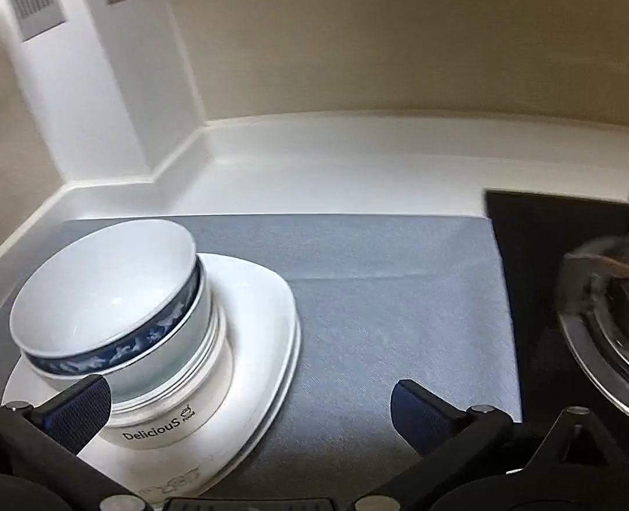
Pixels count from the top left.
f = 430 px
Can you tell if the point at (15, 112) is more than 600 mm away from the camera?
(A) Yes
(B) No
B
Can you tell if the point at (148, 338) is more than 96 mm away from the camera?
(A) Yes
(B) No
A
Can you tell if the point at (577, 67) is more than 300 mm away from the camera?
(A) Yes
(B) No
A
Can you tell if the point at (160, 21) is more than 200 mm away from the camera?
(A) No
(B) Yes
B
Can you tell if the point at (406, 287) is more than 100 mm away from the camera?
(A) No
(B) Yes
B
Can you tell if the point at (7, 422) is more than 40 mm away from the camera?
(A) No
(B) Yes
B
